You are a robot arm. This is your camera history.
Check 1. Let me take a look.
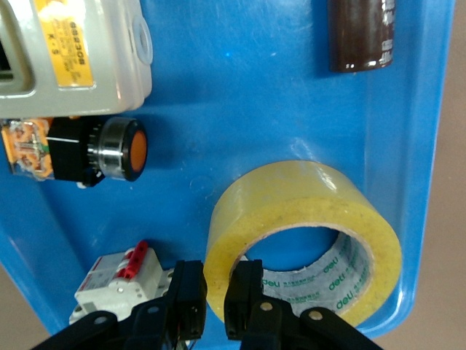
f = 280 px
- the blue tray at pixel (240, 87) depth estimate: 16.1 centimeters
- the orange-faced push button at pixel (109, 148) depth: 14.4 centimeters
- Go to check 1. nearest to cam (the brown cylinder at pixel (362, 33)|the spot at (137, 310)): the spot at (137, 310)
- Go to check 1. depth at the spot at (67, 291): 20.1 centimeters
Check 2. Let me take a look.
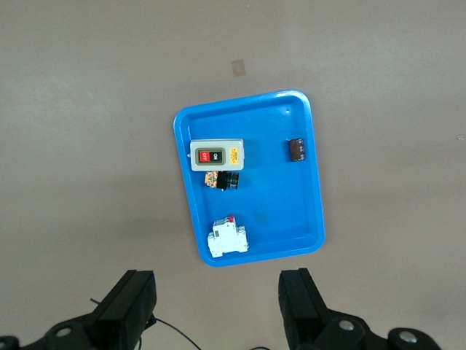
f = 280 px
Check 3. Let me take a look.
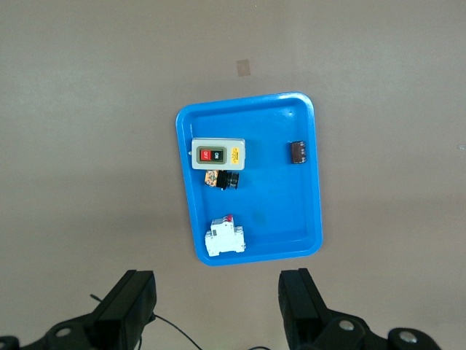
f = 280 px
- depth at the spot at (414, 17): 52.5 centimeters
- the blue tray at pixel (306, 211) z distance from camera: 59.7 centimeters
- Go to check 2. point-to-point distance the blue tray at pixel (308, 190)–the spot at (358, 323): 45.7 centimeters
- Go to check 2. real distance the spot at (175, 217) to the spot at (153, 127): 19.3 centimeters
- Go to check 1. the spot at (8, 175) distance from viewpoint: 16.8 centimeters
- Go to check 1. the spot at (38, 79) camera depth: 11.0 centimeters
